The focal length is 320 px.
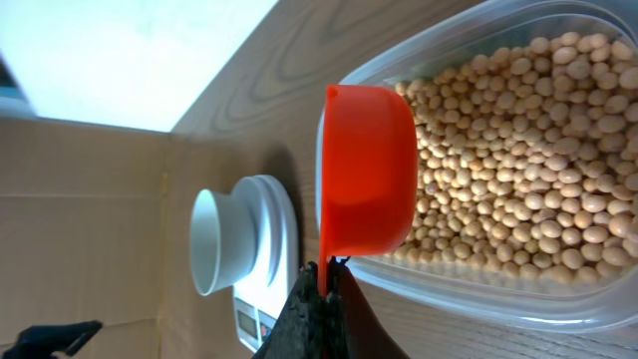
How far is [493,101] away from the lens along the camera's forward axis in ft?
0.46

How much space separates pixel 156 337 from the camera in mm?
1018

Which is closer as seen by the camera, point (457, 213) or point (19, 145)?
point (457, 213)

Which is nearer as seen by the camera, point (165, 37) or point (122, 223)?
point (165, 37)

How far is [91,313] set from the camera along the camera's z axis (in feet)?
3.06

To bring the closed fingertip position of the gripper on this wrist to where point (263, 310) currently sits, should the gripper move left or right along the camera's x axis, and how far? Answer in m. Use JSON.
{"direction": "left", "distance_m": 0.061}

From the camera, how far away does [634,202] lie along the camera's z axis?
10.2 cm

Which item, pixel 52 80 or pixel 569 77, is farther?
pixel 52 80

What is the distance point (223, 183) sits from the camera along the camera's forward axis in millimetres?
584

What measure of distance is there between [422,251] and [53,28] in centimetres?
64.8

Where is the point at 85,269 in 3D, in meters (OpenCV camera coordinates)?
(-0.674, 0.268, 0.936)

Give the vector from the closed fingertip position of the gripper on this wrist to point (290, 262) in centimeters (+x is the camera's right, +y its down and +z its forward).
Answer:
(-2.6, 5.4, 24.4)

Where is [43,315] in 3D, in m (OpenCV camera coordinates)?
(-0.745, 0.377, 0.877)

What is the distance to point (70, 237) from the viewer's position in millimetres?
926

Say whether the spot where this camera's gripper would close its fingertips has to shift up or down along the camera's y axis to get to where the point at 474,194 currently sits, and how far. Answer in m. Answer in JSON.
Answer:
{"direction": "up", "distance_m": 0.027}

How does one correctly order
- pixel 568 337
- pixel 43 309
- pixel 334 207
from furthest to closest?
pixel 43 309 → pixel 568 337 → pixel 334 207

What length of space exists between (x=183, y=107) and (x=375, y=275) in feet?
2.71

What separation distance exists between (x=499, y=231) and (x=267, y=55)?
1.321 feet

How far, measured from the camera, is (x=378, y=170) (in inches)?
3.72

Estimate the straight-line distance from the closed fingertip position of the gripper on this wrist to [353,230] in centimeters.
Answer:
2.2

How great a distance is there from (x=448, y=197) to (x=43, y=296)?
1.13m

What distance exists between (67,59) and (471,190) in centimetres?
74.5

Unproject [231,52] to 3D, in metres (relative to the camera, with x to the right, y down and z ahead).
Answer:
(-0.151, -0.226, 0.580)

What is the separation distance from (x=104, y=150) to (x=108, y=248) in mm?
303

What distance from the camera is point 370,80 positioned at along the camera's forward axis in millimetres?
177

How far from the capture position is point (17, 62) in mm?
621

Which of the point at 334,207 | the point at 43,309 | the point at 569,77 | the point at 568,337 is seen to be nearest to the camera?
the point at 334,207
